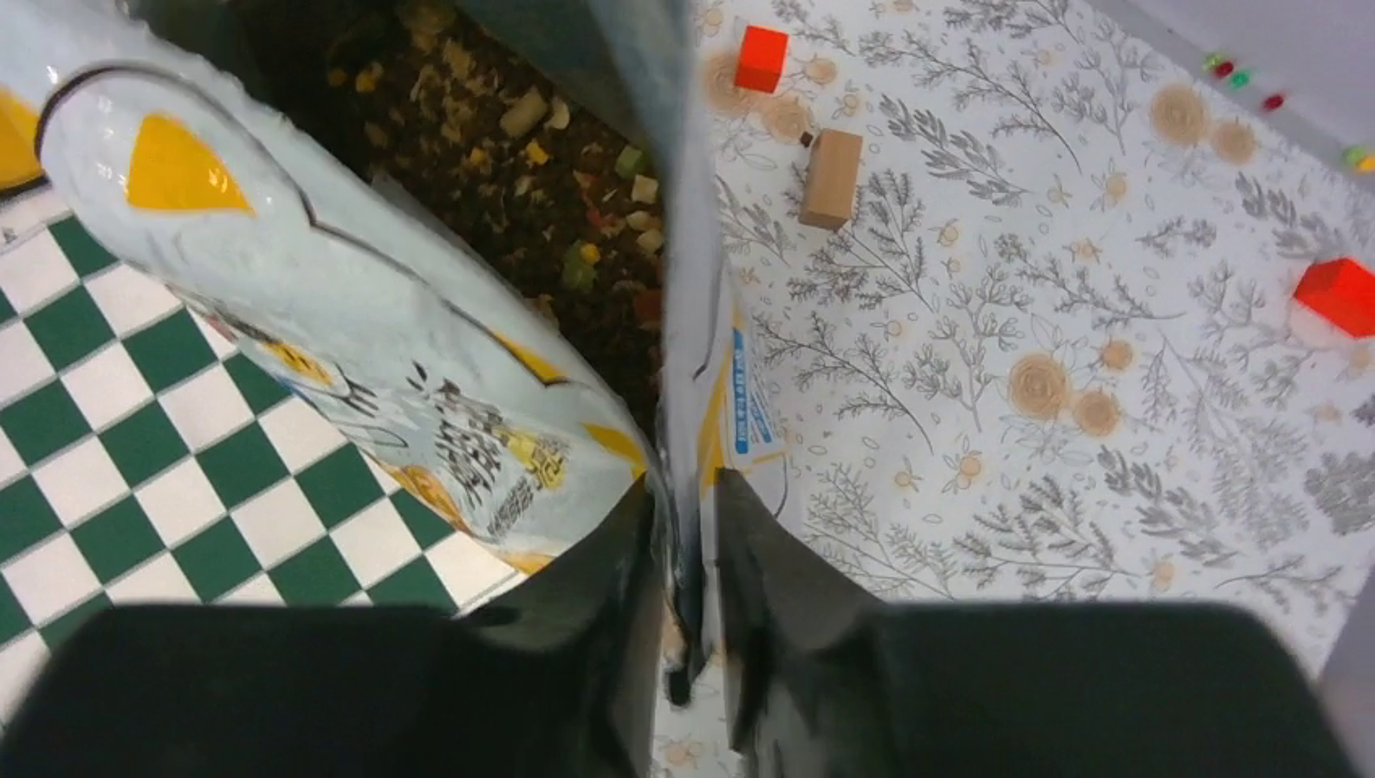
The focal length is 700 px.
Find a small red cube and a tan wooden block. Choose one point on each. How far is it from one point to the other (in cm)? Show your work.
Small red cube: pixel (1333, 290), depth ≈ 42.4 cm
Tan wooden block: pixel (837, 146), depth ≈ 39.9 cm
Offset across the image ≈ 31.9 cm
Depth offset = 42.4 - 39.9 = 2.5 cm
Total distance = √(offset across the image² + depth offset²) = √(31.9² + 2.5²) = 32.0 cm
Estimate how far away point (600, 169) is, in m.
0.410
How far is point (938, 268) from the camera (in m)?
0.425
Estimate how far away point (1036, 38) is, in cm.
44.2
